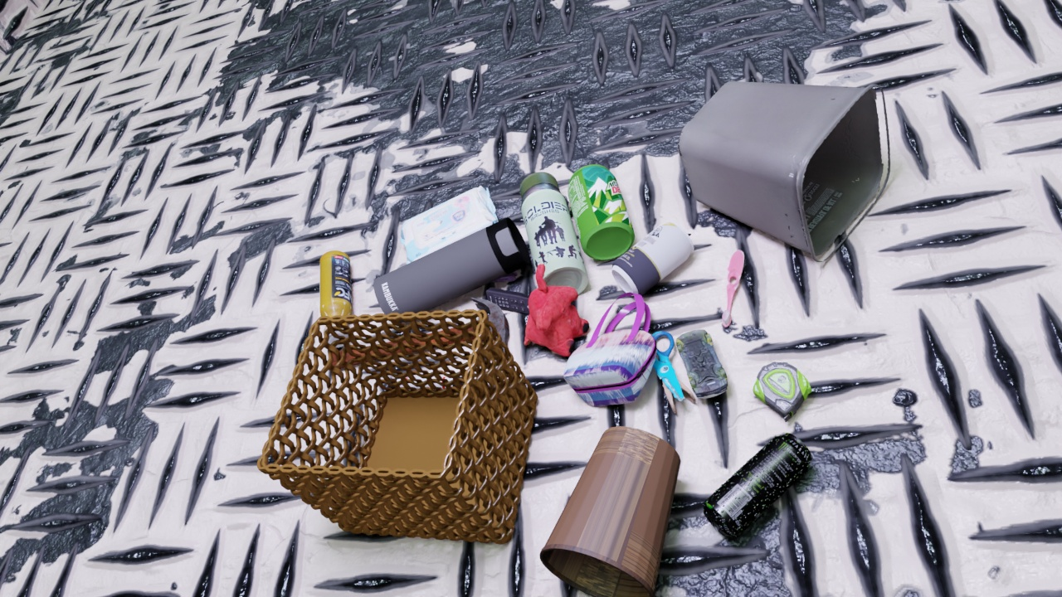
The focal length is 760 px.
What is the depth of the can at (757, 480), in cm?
88.1
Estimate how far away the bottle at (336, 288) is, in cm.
129.6
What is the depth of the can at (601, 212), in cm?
119.9
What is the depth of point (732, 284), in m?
1.069
